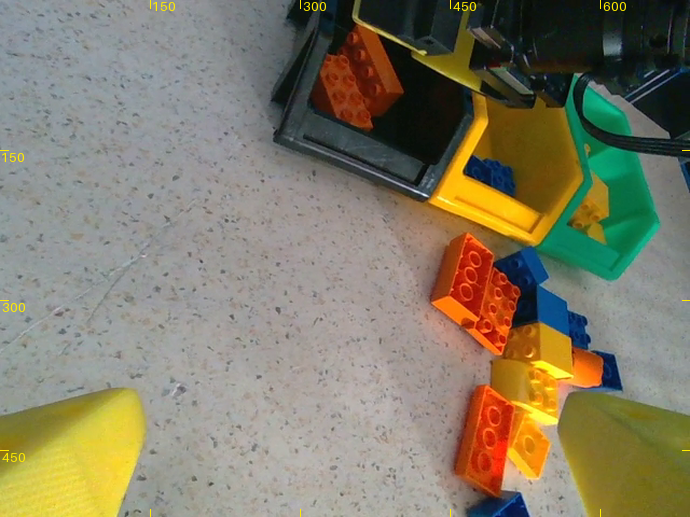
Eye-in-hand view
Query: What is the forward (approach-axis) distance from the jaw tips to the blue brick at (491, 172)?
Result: About 29.2 cm.
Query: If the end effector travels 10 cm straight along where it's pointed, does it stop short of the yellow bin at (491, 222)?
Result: Yes.
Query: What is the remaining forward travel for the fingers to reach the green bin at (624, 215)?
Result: About 32.3 cm.
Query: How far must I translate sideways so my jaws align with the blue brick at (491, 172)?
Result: Right: 12.0 cm.
